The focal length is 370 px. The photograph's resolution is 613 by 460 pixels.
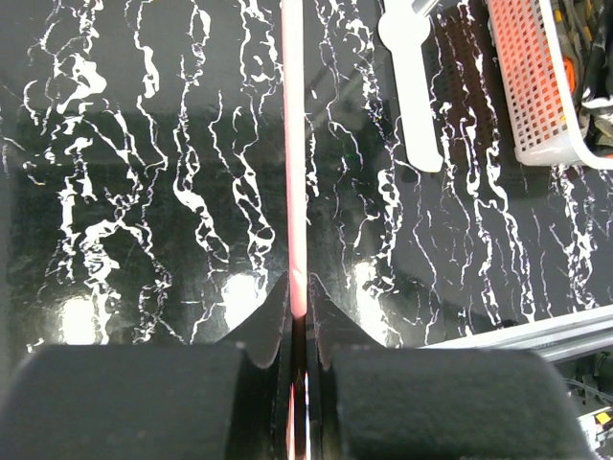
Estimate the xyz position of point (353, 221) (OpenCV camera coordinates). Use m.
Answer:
(0.050, -0.013, 0.407)

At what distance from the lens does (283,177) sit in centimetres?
38.5

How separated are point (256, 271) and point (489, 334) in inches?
11.71

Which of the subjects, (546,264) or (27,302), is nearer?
(27,302)

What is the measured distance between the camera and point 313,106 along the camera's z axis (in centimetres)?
41.2

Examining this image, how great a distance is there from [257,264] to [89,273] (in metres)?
0.144

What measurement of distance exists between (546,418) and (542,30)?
53.2 cm

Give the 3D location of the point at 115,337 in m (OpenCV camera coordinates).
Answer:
(-0.161, 0.087, 0.310)

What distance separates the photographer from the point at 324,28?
43.2 cm

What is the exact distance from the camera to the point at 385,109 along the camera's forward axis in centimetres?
44.5

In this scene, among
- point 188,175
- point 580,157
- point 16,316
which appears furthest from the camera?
point 580,157

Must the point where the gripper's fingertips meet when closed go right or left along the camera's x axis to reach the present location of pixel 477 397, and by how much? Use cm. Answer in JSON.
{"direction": "right", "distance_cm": 1.6}

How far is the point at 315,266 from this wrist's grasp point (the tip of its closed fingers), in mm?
234

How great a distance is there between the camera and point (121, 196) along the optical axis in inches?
12.92

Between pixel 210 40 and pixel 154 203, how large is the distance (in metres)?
0.180

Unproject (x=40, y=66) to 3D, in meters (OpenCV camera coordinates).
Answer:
(-0.232, -0.145, 0.321)

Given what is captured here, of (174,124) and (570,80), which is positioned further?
(570,80)

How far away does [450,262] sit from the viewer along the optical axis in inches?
17.51

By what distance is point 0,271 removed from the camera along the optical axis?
289mm

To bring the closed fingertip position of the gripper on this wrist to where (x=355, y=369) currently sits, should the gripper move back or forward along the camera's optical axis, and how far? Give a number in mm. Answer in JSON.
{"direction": "back", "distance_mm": 115}

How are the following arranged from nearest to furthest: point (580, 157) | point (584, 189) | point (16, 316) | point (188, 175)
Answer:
point (16, 316) → point (188, 175) → point (580, 157) → point (584, 189)

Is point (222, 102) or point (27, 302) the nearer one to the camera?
point (27, 302)

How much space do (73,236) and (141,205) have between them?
5.9 cm

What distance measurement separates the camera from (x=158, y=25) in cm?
36.4

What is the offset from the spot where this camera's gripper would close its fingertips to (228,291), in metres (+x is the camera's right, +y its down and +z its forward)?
(-0.072, 0.035, 0.200)

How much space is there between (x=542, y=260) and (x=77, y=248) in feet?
1.789

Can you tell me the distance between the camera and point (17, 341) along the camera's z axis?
0.940 feet
